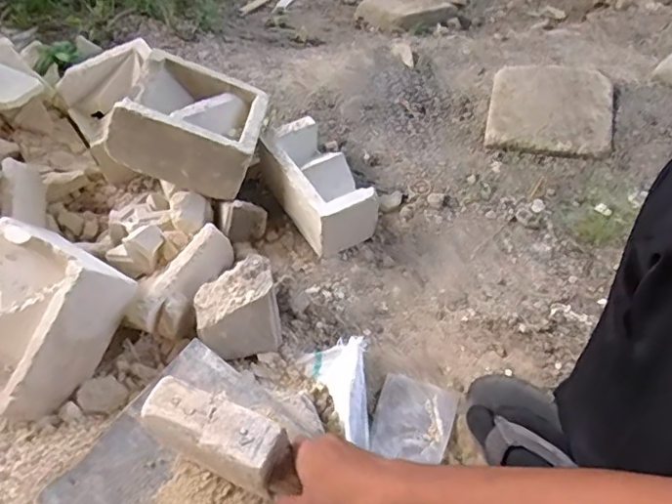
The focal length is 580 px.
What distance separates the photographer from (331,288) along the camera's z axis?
33.83 inches

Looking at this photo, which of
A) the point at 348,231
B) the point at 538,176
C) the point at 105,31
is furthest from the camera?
the point at 105,31

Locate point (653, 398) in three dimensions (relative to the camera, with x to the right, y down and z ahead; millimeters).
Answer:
(233, 107, 424)

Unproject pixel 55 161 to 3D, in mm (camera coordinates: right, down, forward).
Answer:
(-485, -156, 997)

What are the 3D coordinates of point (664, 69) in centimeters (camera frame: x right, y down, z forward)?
(59.2, -32.8, 104.0)

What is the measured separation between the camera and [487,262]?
34.15 inches

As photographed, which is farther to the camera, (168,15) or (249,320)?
(168,15)

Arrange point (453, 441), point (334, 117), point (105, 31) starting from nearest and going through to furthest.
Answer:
1. point (453, 441)
2. point (334, 117)
3. point (105, 31)

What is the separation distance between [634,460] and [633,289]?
133mm

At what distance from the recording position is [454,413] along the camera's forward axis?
73.5 cm

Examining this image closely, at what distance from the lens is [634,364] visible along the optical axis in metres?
0.440

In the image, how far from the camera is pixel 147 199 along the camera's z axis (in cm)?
94.1

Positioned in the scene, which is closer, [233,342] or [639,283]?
[639,283]

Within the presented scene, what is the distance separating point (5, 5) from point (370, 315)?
1.049 meters

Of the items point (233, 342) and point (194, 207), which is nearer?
point (233, 342)

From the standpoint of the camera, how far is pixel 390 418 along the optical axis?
0.728m

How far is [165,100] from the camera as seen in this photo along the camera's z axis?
91.3cm

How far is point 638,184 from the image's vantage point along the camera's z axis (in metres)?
0.915

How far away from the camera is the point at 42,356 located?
2.248 feet

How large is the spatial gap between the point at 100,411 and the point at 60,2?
3.182 feet

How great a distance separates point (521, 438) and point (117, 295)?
51.9cm

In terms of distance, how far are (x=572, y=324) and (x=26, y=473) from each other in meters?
0.710

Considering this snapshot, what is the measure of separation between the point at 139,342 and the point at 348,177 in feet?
1.269
